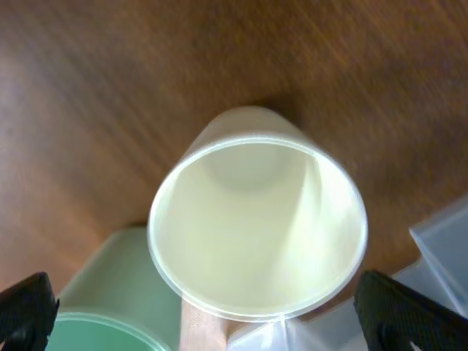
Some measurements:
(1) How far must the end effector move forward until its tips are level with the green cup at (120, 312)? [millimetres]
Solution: 30mm
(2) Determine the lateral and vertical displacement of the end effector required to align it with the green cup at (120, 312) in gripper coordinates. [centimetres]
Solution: left 3.9cm and down 4.6cm
